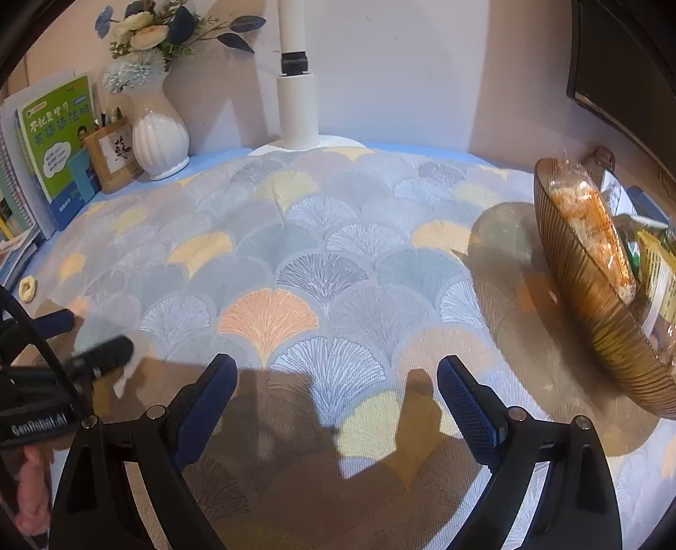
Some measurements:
How do the spot at column 402, row 183 and the spot at column 323, row 359 compare, which is closer to the camera?
spot at column 323, row 359
Report the depth value at the spot at column 463, row 117. Measure in cm. Number only.
32.0
Figure out whether the spot at column 383, row 367 or the spot at column 394, row 194 is nearer the camera.
spot at column 383, row 367
Need depth of the spot at column 365, row 120 from the camera. Measure in cm. Number only.
34.5
Please determine how far apart the spot at column 474, row 263 and the spot at column 383, row 367 are. Measure in cm. Number only.
10.7
In this picture, how far from the camera is the spot at column 474, row 263? Measure in cm. Number only.
17.7
